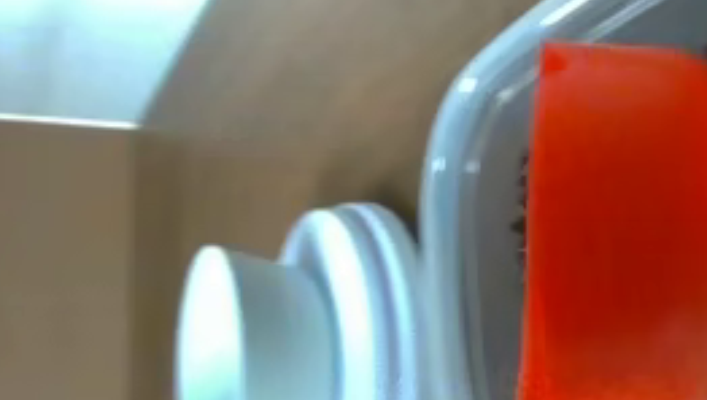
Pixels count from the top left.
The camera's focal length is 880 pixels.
Give me the direct distance from pixel column 211, row 225 to pixel column 1, row 325.
A) 19 in
B) 32 in

A

Give me the direct distance from pixel column 419, row 6 to pixel column 684, row 290.
A) 31 in
B) 14 in
C) 3 in
D) 7 in

B

Give me the direct distance from pixel column 39, row 128 to pixel column 60, row 244.
A) 6 in
B) 9 in

A

From where the camera stands, is pixel column 419, row 6 or pixel column 211, row 225 closer?
A) pixel column 419, row 6
B) pixel column 211, row 225

A

How far is pixel column 519, row 44 from me, looking through this camera?
A) 15 in
B) 8 in

B

As seen in the photo, which lies farther from the camera: pixel column 684, row 290 or pixel column 39, row 128?
A) pixel column 39, row 128
B) pixel column 684, row 290

A

Estimate the camera's range to pixel column 60, row 244.
A) 205 in
B) 422 in
C) 48 in
D) 99 in

C

